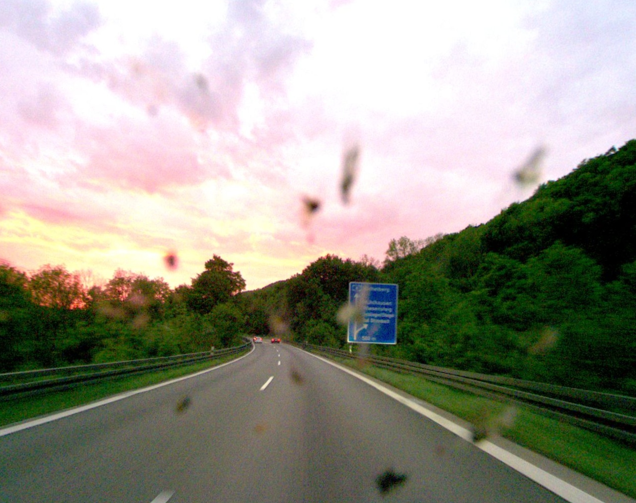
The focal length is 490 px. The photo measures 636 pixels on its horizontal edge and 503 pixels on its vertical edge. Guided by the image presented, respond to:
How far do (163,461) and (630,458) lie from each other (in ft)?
18.5

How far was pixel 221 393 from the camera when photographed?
47.2 feet

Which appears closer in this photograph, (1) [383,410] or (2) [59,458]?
(2) [59,458]

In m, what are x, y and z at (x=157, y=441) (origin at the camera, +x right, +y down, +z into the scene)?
(-2.54, 2.94, 7.22)

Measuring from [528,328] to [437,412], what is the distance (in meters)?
28.9

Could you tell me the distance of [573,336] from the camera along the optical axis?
1768 cm

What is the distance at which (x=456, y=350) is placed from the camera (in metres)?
29.3

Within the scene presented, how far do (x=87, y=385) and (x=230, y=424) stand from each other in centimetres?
727

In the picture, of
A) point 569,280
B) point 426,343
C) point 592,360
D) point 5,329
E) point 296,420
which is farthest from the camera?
point 426,343

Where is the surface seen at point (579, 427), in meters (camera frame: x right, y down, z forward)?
(3.64, 2.41, 6.56)

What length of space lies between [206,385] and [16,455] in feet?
37.2

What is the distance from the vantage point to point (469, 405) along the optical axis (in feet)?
32.1

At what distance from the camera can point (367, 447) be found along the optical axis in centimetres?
673

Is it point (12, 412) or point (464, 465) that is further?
point (12, 412)

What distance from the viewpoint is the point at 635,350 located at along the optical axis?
15.2 m

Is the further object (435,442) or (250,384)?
(250,384)

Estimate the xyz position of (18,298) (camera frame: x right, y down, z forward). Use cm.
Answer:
(-1179, 181, 1871)

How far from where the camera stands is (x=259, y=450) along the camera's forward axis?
21.5ft

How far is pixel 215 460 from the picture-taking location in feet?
19.5

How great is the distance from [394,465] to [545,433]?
8.27 feet

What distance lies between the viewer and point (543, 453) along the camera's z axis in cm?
638

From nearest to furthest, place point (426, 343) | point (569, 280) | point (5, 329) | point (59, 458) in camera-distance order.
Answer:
1. point (59, 458)
2. point (5, 329)
3. point (569, 280)
4. point (426, 343)

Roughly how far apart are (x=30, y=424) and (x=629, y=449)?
10.1 m
